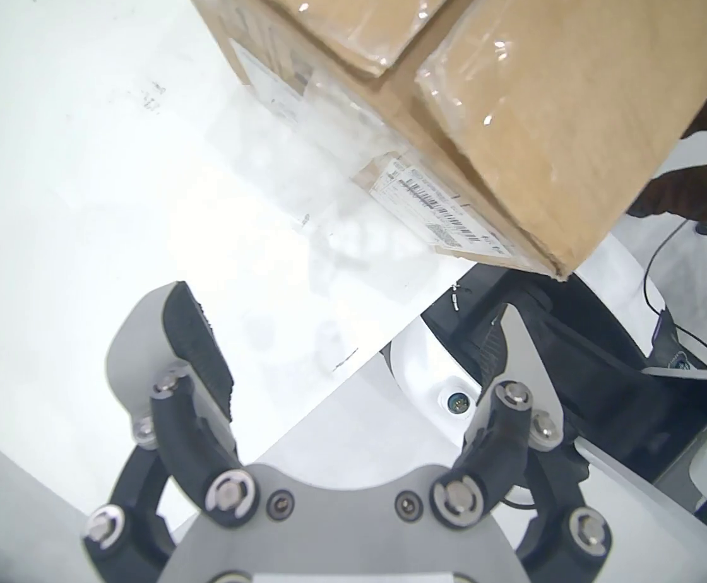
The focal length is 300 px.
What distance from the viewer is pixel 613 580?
1335 mm

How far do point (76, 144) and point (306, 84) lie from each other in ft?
0.812

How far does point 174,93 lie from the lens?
0.249 metres

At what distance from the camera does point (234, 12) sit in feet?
0.411

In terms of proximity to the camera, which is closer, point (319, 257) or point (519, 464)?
point (519, 464)

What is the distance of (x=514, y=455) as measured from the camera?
2.81 inches

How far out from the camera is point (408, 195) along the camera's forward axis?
198 mm

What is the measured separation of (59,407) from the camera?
0.962ft

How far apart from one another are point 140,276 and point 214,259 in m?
0.073

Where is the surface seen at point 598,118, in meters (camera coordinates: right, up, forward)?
(0.112, 0.079, 0.133)

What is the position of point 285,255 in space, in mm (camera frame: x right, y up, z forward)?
(-65, 35, 288)

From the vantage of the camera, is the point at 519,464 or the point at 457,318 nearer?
the point at 519,464

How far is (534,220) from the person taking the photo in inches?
5.51

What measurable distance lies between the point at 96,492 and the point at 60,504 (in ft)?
3.717

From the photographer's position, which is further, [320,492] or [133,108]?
[133,108]

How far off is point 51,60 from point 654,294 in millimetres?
1081

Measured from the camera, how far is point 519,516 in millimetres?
1175

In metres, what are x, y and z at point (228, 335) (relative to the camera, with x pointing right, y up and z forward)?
(-0.125, -0.044, 0.297)

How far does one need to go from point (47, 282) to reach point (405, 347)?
582 millimetres

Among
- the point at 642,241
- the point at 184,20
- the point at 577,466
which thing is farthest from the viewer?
the point at 642,241

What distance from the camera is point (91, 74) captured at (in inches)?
9.37

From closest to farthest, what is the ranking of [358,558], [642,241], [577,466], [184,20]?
[358,558] → [184,20] → [577,466] → [642,241]

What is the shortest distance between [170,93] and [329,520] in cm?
32.8
